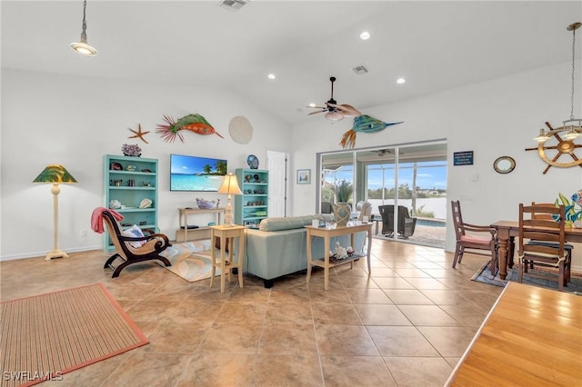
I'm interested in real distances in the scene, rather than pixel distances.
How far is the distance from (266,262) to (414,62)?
4130mm

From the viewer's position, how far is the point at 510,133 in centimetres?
456

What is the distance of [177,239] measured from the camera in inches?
228

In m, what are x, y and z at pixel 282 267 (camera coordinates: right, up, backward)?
(-0.11, -0.93, -3.34)

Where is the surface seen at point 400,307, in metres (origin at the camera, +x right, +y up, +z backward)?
(1.12, -1.17, -2.74)

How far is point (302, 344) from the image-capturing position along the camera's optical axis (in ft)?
6.81

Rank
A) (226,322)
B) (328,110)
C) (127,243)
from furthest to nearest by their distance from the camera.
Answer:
(328,110) → (127,243) → (226,322)

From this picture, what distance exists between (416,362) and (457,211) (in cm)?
303

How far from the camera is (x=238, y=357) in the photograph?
1.92m

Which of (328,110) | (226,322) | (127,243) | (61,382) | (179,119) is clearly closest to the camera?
(61,382)

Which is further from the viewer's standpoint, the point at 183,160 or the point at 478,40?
the point at 183,160

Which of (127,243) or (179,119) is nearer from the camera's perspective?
(127,243)

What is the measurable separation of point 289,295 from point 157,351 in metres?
1.42

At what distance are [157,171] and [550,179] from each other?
6966 millimetres

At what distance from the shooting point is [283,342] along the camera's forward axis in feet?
6.92

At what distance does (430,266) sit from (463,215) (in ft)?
5.23

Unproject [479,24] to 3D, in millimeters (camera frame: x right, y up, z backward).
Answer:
(2545, 2288, -3604)

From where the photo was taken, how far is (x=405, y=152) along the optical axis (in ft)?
19.9

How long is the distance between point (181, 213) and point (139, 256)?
2166 mm

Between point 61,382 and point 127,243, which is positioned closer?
point 61,382

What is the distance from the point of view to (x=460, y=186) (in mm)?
5113

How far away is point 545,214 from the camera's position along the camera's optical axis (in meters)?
4.19

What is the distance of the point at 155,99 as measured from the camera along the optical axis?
18.5 ft
